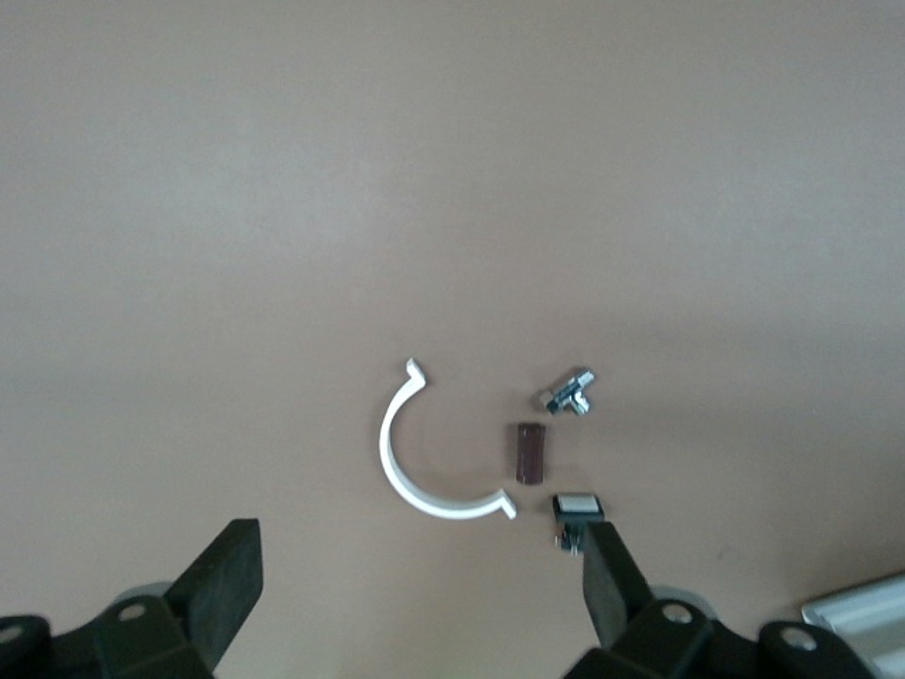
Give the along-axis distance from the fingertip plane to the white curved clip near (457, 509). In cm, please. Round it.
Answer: ~42cm.
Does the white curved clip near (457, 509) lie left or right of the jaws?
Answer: Right.
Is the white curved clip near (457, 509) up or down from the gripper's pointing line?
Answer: Down.
